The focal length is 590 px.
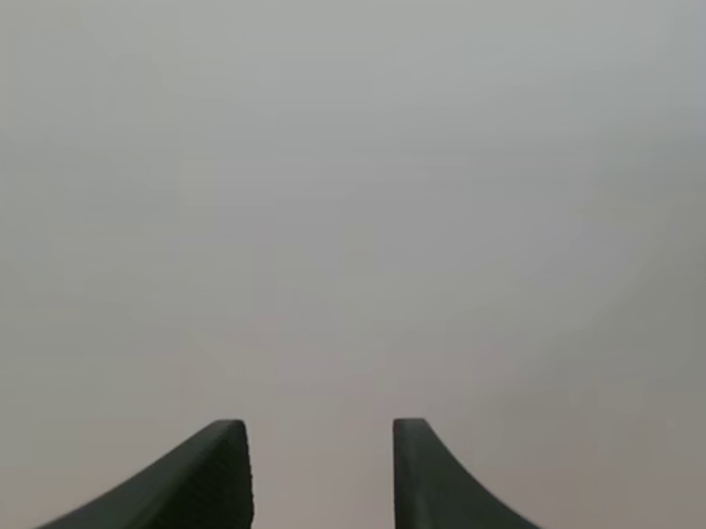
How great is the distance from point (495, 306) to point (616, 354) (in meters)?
0.096

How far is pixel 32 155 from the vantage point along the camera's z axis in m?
0.398

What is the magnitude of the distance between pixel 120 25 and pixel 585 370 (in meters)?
0.387

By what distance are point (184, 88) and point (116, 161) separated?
6.6cm

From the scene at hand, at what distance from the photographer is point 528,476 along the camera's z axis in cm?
42.0

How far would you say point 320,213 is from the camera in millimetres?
400

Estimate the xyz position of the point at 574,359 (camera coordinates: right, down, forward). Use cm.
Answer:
(15.8, 6.8, 41.1)

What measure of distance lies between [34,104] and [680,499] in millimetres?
528

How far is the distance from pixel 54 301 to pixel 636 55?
1.411ft

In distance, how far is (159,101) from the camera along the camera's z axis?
0.394 metres

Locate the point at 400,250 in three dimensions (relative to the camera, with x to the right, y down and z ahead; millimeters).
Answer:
(33, -10, 402)

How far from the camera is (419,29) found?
0.386m

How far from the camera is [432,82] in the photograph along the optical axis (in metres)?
0.391

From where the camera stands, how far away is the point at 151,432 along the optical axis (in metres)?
0.422

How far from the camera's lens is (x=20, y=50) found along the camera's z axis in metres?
0.390

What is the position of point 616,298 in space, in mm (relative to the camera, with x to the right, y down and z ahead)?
(186, 24, 406)

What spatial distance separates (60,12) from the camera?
38.8cm

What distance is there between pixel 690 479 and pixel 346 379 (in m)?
0.267
